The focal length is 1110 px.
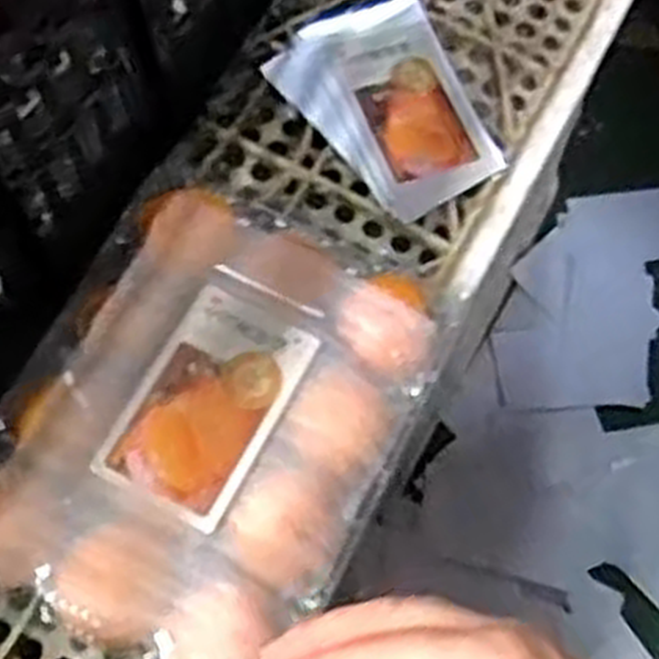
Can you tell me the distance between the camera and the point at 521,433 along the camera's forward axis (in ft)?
2.845

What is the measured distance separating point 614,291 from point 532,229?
84 mm

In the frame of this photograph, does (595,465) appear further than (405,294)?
Yes

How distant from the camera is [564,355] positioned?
0.890m

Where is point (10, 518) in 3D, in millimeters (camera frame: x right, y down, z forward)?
(-133, 79, 467)

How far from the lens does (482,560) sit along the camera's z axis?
826 millimetres

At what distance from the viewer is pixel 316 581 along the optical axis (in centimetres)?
47.9

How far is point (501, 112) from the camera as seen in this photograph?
0.616m

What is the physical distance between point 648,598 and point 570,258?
0.279m

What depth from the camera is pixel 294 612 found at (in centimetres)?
47.4

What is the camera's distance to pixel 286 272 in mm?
518

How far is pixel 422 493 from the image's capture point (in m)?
0.841

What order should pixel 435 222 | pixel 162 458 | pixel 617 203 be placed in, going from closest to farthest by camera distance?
pixel 162 458 < pixel 435 222 < pixel 617 203

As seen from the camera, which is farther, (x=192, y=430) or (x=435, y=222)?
(x=435, y=222)

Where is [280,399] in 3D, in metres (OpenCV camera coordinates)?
(-0.022, 0.031, 0.490)

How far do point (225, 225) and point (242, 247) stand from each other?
0.016 metres

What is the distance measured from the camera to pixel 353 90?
0.608 m

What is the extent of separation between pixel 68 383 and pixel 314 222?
0.543 ft

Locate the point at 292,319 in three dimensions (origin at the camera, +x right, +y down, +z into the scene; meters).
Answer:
(-0.017, -0.005, 0.506)

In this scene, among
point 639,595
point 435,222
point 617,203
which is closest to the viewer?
point 435,222

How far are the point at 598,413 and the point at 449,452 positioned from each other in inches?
4.88

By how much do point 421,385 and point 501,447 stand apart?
0.366 m

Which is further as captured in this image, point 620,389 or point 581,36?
point 620,389
